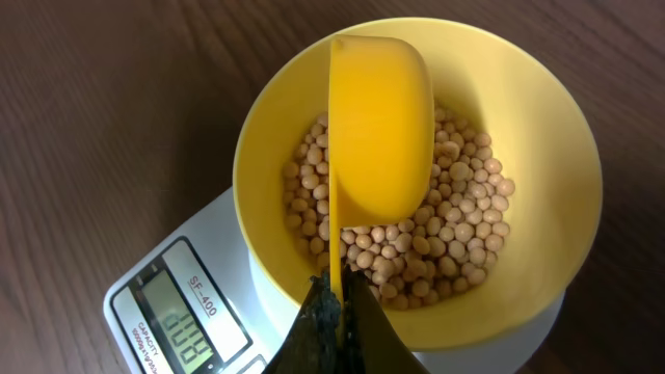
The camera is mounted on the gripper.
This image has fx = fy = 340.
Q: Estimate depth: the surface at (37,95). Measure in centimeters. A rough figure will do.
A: I'd say 25 cm.
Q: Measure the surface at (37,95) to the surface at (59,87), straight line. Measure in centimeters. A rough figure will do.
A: approx 2 cm
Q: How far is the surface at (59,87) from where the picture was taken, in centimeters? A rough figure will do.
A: Close to 25 cm.
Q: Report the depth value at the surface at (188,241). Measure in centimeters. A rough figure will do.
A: I'd estimate 18 cm.
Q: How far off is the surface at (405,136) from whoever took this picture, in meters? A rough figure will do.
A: The surface at (405,136) sits about 0.09 m away.
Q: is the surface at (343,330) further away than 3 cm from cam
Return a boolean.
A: True
